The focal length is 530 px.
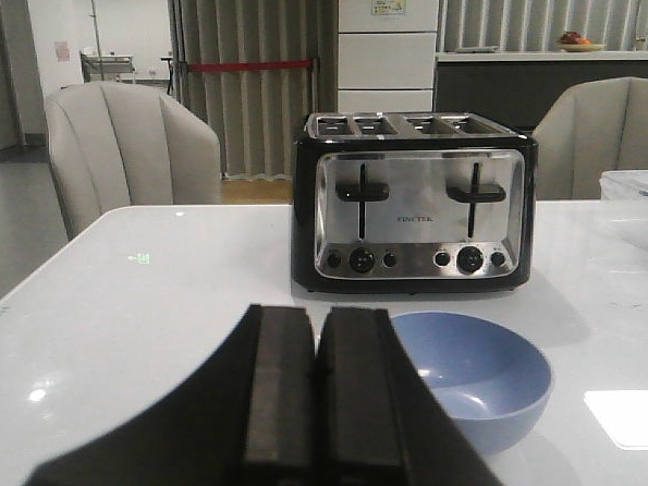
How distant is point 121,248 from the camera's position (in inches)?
28.81

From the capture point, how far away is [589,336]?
1.689 feet

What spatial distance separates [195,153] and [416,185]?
46.48 inches

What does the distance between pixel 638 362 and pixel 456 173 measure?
231 millimetres

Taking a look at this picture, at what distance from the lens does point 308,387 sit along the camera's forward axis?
89 millimetres

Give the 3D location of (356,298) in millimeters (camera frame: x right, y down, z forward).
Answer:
(36, 60, 588)

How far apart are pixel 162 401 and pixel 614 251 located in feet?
2.474

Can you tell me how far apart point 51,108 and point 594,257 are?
1259mm

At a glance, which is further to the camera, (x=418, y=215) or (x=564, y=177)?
(x=564, y=177)

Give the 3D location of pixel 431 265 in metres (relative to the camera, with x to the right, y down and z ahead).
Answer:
(0.114, 0.023, 0.568)

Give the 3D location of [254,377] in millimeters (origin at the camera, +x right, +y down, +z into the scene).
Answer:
(-11, 22, 88)

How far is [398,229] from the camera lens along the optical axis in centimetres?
55.9

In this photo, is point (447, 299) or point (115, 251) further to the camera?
point (115, 251)

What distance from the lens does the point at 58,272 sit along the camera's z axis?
65.4 cm

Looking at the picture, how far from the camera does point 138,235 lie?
0.777 m

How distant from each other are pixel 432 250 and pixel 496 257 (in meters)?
0.067

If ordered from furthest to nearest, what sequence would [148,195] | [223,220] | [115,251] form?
[148,195] → [223,220] → [115,251]

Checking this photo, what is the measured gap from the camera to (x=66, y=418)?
0.405 metres

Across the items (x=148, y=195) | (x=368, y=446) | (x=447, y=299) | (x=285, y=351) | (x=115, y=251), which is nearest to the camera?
(x=368, y=446)

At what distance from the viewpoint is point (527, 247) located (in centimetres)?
57.1

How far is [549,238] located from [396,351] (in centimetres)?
72.9

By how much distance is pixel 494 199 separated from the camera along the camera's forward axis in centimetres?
53.5
